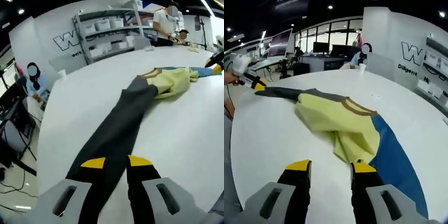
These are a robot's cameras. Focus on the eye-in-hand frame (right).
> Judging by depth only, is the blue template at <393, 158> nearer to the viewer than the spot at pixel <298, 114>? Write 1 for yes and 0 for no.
1
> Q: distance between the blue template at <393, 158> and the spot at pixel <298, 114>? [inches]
11.2 in.
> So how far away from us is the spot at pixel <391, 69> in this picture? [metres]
1.096 m.
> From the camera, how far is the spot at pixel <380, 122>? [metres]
0.283 m.
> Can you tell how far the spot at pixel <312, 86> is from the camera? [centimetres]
46.9 cm.
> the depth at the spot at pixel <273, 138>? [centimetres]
19.5 cm.
